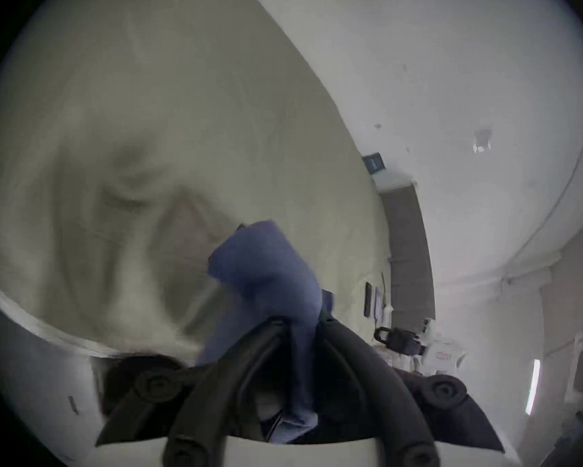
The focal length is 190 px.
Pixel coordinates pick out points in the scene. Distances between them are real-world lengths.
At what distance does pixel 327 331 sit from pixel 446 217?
2270 millimetres

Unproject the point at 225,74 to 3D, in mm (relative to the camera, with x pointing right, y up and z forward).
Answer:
(-136, 310, 282)

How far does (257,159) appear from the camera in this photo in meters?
0.343

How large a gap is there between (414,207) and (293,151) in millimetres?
1184

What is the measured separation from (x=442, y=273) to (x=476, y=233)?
1.163 meters

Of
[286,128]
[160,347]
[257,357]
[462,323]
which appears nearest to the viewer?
[257,357]

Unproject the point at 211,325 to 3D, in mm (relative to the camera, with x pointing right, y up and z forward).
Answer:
(-108, -122, 227)

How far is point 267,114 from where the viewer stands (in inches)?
15.13

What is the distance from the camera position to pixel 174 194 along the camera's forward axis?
0.211 m

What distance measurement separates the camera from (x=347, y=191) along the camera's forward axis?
30.60 inches

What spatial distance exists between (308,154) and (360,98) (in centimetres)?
76.7

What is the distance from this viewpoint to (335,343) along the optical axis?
72 mm

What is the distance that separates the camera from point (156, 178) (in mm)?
191

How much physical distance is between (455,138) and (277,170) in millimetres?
1395

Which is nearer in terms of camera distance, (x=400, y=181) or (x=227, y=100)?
(x=227, y=100)

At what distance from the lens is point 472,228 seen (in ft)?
5.381

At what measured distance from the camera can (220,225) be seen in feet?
0.867

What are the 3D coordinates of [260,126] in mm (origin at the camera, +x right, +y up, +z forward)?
(-68, 221, 359)

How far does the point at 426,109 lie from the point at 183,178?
1335 millimetres

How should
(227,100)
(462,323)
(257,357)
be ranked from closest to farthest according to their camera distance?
(257,357) → (227,100) → (462,323)

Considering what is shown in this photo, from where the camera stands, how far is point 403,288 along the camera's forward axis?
1.023 metres

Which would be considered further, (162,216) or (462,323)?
(462,323)

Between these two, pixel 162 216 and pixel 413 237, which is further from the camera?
pixel 413 237
